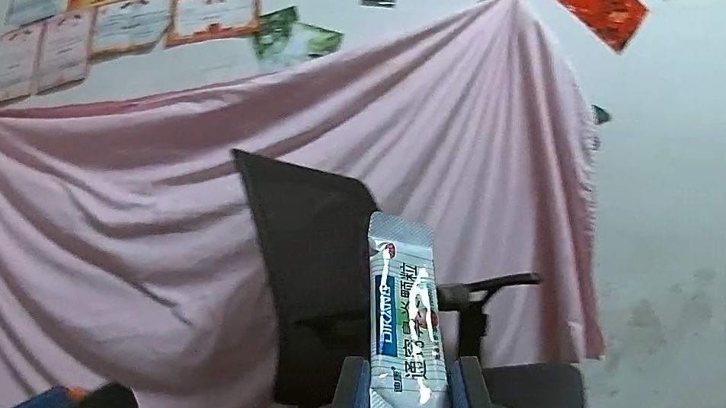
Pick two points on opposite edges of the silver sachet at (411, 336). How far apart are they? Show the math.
Real span ≈ 2.1 cm
Edge pixels: (373, 341), (441, 333)
Span in pixels = √((441 - 373)² + (341 - 333)²) = 68 px
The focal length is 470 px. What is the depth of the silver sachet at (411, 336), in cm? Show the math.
Distance from the camera = focal length × real span / span in pixels = 470 × 2.1 / 68 = 14.5 cm
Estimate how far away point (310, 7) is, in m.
1.198
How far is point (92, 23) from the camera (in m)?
1.073
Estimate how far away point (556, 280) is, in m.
1.149
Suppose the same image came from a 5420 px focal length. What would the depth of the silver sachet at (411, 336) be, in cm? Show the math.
Distance from the camera = focal length × real span / span in pixels = 5420 × 2.1 / 68 = 167.4 cm
